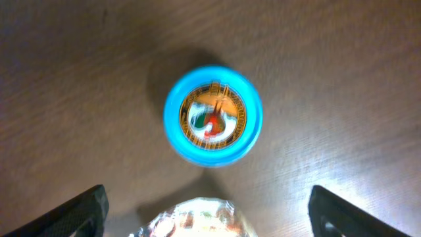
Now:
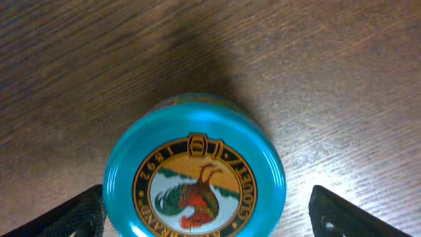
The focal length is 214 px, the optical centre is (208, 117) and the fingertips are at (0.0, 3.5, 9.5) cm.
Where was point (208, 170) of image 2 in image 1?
[220, 102]
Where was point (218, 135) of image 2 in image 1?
[226, 82]
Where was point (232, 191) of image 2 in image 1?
[233, 114]
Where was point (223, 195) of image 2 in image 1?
[228, 117]
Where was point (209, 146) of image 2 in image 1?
[221, 88]
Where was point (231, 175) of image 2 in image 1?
[232, 105]
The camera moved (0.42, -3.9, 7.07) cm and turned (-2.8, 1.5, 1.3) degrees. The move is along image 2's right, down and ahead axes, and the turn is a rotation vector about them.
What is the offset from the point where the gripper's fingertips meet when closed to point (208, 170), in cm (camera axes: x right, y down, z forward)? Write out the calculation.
In image 1: (220, 102)
Lens distortion: small
With the camera's turn undone = (220, 102) rotated by (2.8, -1.5, -1.3) degrees = (214, 91)
Shift in y = 91 - 170 = -79 px
Pixels from centre = 91 - 117 = -26 px
Depth = (focal length * move down - pixels from centre * move ahead) / shift = (214 * (-3.9) - (-26) * 7.07) / (-79) = (-834.6 - (-183.82)) / (-79) = -650.78 / (-79) = 8.2 cm
Right of the camera = (x - centre x) * depth / focal length = (208 - 208) * 8.2 / 214 = 0.0 cm
Down from the camera = (y - centre y) * depth / focal length = (170 - 117) * 8.2 / 214 = 2.0 cm
Offset = (right, down, depth) - fingertips = (0.0, 2.0, 8.2) - (0.0, 3.5, 9.5) = (0.0, -1.5, -1.3) cm
Between the fingers? no
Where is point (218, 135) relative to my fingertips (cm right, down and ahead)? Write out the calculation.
In image 1: (226, 82)
Lens distortion: small
With the camera's turn undone = (226, 82) rotated by (2.8, -1.5, -1.3) degrees = (220, 71)
Shift in y = 71 - 135 = -64 px
Pixels from centre = 71 - 117 = -46 px
Depth = (focal length * move down - pixels from centre * move ahead) / shift = (214 * (-3.9) - (-46) * 7.07) / (-64) = (-834.6 - (-325.22)) / (-64) = -509.38 / (-64) = 8.0 cm
Right of the camera = (x - centre x) * depth / focal length = (218 - 208) * 8.0 / 214 = 0.4 cm
Down from the camera = (y - centre y) * depth / focal length = (135 - 117) * 8.0 / 214 = 0.7 cm
Offset = (right, down, depth) - fingertips = (0.4, 0.7, 8.0) - (0.0, 3.5, 9.5) = (0.4, -2.8, -1.5) cm
Between the fingers? no
